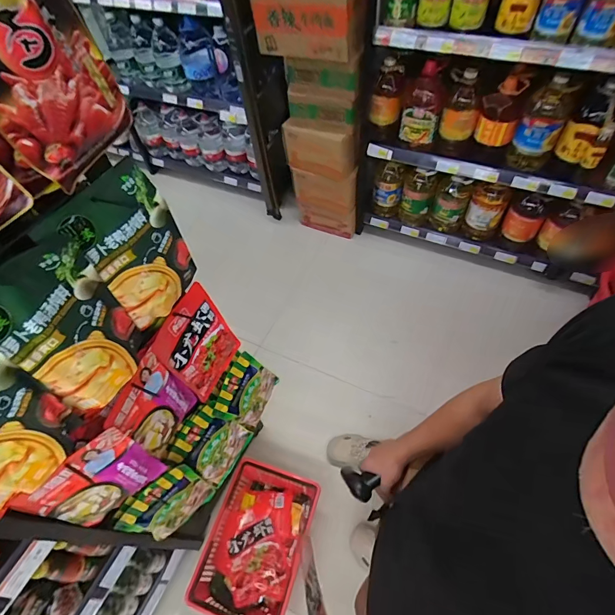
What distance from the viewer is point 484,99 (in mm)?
1275

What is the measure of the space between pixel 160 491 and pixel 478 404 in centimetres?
73.2

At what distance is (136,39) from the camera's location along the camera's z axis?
1.739 meters

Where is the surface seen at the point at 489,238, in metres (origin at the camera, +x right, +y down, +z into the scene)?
(0.839, -0.318, 1.716)

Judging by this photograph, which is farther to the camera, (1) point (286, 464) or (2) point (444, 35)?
(1) point (286, 464)

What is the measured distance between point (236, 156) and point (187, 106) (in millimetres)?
349

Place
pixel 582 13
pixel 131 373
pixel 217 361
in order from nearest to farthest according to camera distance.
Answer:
pixel 131 373 < pixel 217 361 < pixel 582 13

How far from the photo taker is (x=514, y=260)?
164.4 centimetres

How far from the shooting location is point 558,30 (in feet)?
3.408

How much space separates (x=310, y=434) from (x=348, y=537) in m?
0.385

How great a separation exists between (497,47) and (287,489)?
1540 millimetres

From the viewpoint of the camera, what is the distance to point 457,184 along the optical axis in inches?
62.05

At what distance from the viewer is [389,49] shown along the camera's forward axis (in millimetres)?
1291

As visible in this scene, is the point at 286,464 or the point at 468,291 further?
the point at 468,291

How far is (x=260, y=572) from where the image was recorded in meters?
1.115

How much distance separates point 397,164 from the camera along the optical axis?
1647 mm

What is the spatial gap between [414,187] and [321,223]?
20.10 inches

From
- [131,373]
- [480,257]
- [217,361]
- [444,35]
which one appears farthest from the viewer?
[480,257]

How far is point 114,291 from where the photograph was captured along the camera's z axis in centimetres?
58.2

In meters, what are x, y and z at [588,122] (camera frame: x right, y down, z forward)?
(0.890, -0.586, 1.180)

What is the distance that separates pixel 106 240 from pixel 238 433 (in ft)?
2.319

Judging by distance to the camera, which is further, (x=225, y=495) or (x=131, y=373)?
(x=225, y=495)

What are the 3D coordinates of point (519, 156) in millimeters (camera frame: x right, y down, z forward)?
(783, -557, 1374)
